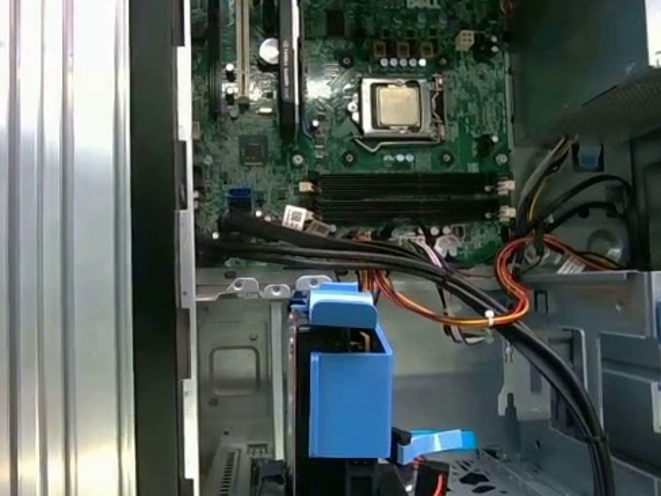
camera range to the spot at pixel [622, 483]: 29.2 centimeters.
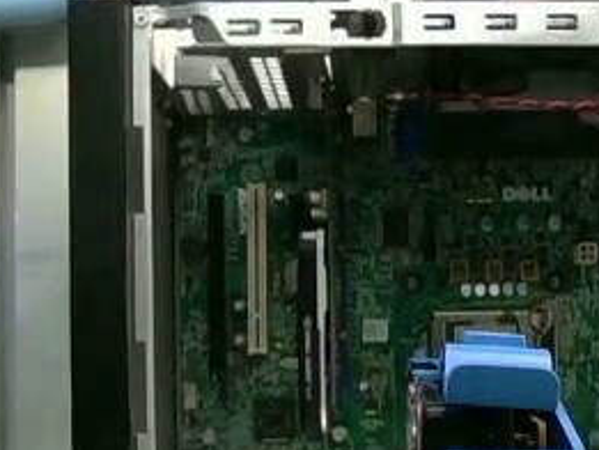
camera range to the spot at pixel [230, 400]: 46.3 centimeters.
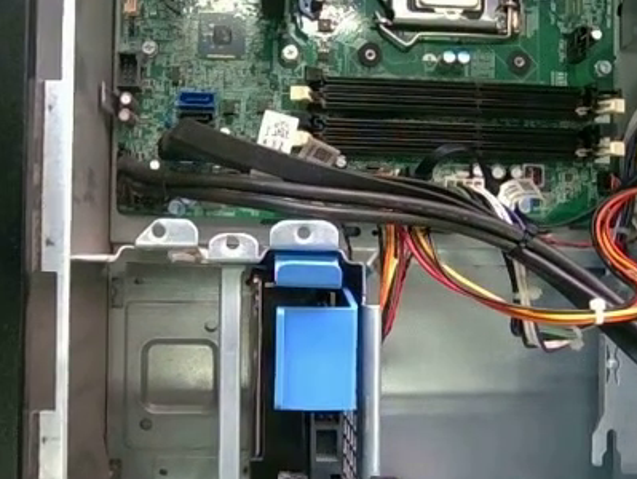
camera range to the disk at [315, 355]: 15.9 centimeters.
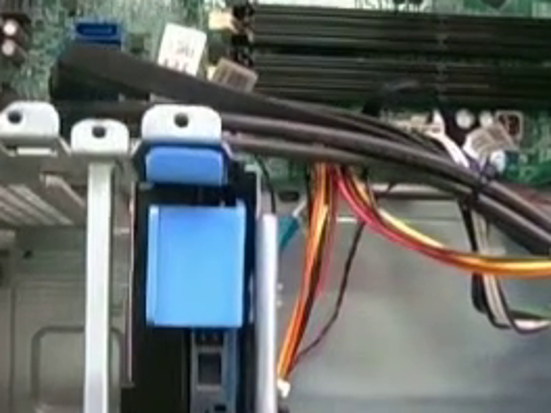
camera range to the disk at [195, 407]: 18.1 centimeters.
